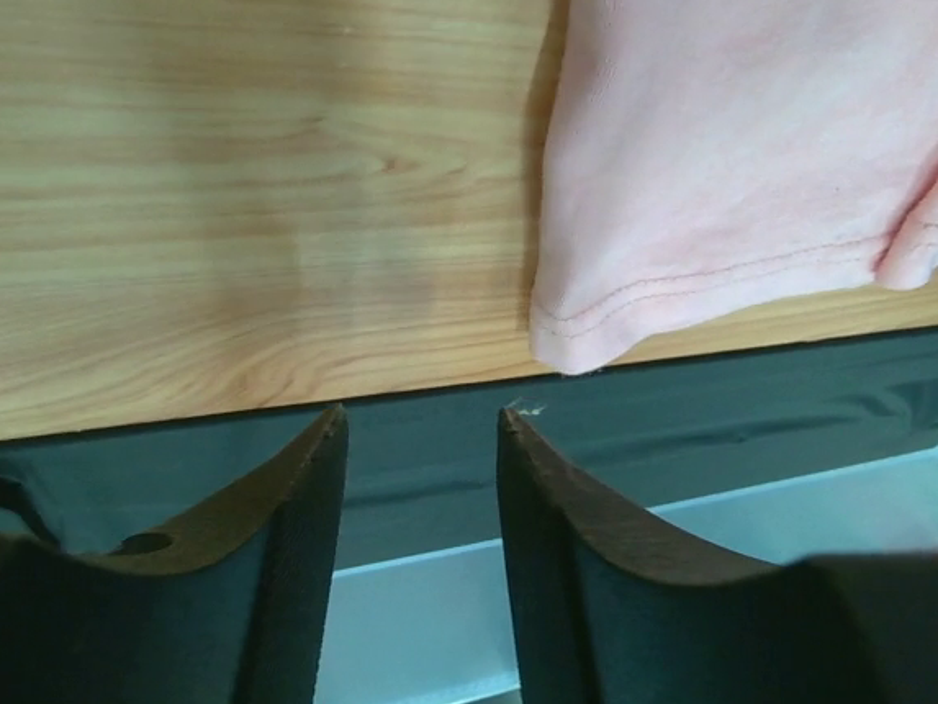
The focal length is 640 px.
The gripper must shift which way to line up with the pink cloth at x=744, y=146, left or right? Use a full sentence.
Measured against the claw, the pink cloth lies right.
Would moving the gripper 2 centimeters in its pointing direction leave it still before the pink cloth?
yes
